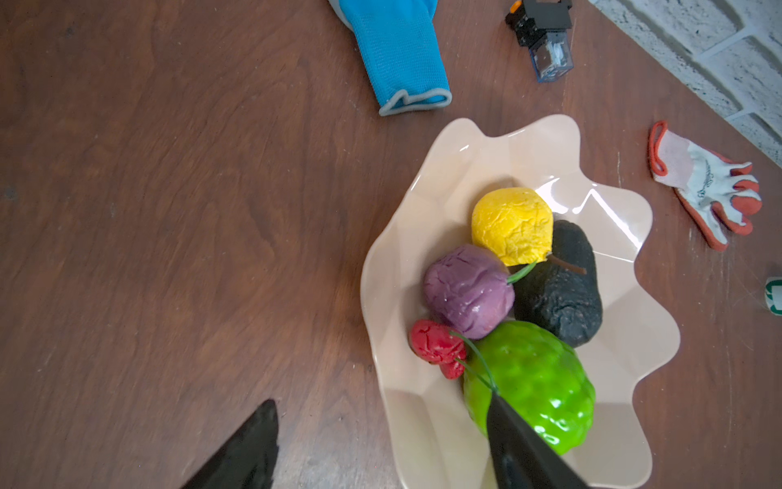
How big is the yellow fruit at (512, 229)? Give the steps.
Actual size ≈ 5.2 cm
Endpoints: (512, 188), (512, 265)
Size in the image = 265 - 188 = 77 px
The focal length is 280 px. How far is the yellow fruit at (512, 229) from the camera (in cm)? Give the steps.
Distance from the camera = focal length × actual size / size in the image = 280 × 5.2 / 77 = 18.9 cm
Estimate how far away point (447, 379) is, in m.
0.202
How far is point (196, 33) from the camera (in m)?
0.183
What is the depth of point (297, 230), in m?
0.192
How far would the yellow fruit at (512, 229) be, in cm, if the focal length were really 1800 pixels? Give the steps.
Distance from the camera = focal length × actual size / size in the image = 1800 × 5.2 / 77 = 121.6 cm
